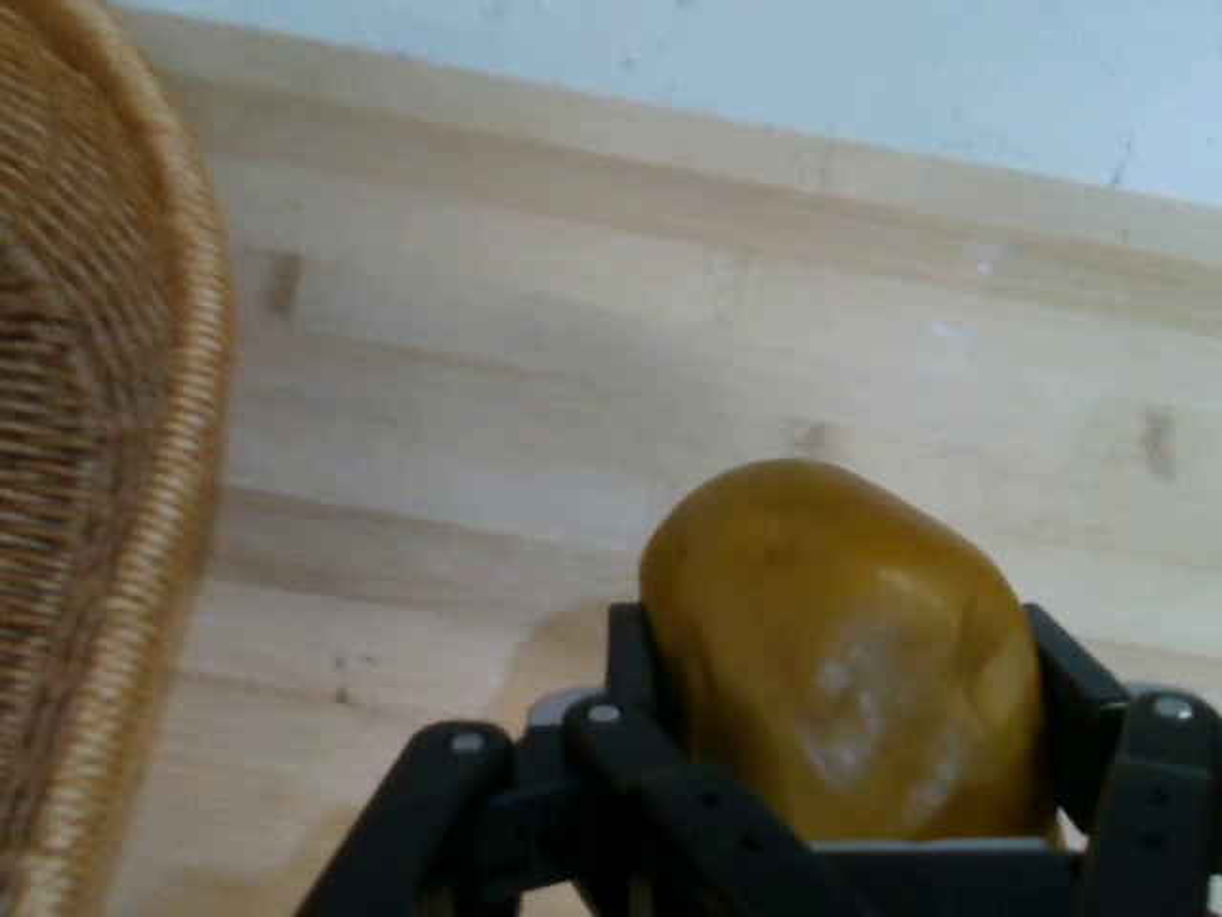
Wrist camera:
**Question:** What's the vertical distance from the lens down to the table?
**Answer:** 11.4in

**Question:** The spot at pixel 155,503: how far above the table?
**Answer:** 3.0in

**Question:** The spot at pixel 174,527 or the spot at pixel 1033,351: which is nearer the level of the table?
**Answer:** the spot at pixel 1033,351

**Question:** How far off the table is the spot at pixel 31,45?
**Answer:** 2.2in

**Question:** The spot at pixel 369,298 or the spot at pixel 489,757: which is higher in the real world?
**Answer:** the spot at pixel 489,757

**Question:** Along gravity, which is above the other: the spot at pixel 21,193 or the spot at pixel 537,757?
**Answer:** the spot at pixel 537,757

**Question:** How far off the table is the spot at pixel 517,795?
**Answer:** 6.1in

